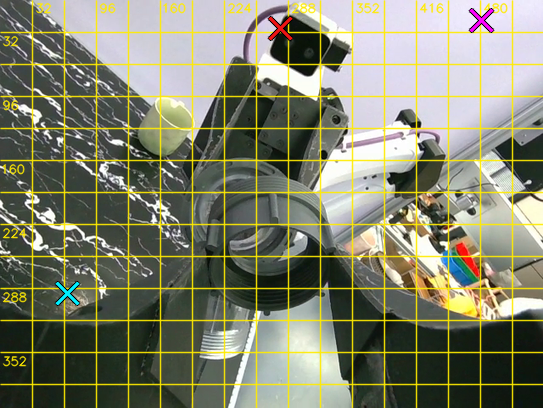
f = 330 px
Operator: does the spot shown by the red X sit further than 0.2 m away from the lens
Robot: yes
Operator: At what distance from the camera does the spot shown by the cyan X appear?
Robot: approximately 0.415 m
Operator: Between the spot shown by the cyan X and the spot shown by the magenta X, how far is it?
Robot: approximately 0.833 m
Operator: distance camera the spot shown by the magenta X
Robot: approximately 0.623 m
